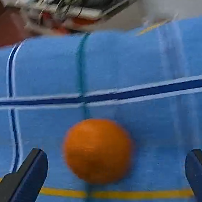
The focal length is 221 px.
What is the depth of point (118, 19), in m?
1.307
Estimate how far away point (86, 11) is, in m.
1.258
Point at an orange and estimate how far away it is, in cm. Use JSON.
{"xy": [97, 150], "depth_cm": 13.5}
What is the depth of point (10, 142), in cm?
19.0
